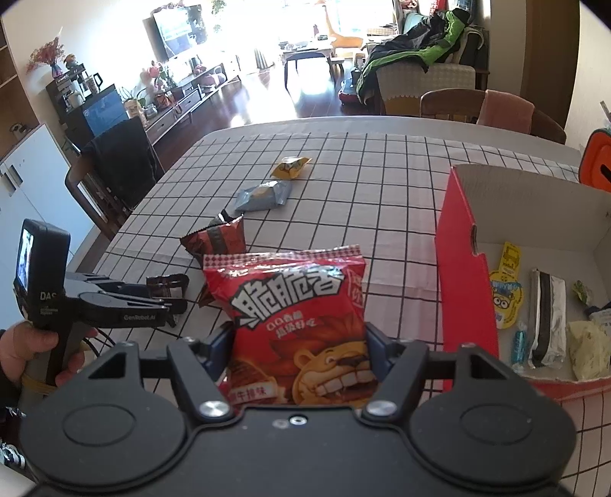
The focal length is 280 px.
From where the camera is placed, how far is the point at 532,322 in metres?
0.218

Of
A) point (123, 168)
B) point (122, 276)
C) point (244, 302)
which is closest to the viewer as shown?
point (244, 302)

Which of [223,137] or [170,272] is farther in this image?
[223,137]

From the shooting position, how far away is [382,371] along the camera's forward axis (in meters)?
0.097

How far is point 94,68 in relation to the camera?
1621mm

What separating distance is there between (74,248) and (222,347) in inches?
84.83

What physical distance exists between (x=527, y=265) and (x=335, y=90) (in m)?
3.195

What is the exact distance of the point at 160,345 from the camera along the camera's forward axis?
29.2cm

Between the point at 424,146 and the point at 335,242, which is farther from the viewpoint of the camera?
the point at 424,146

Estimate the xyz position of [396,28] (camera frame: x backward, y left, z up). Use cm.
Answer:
(-298.7, -144.6, 345.8)

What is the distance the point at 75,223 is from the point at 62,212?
14.3cm

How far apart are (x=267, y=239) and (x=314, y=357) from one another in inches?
10.40

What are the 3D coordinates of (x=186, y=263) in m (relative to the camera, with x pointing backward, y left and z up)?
(-0.367, 0.155, -0.003)

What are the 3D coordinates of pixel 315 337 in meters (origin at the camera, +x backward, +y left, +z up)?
(-0.119, -0.007, -0.032)

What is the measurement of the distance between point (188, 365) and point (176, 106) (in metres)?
3.174

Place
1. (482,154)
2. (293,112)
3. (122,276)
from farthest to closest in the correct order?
(293,112) > (482,154) > (122,276)

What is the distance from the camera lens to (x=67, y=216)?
1479 mm

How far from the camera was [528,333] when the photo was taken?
21.3 cm

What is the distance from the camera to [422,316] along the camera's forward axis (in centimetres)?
26.4

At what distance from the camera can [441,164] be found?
16.23 inches

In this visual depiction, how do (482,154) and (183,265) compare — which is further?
(482,154)

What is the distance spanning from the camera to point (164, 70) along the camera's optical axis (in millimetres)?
2417

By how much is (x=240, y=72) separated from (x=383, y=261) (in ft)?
15.100
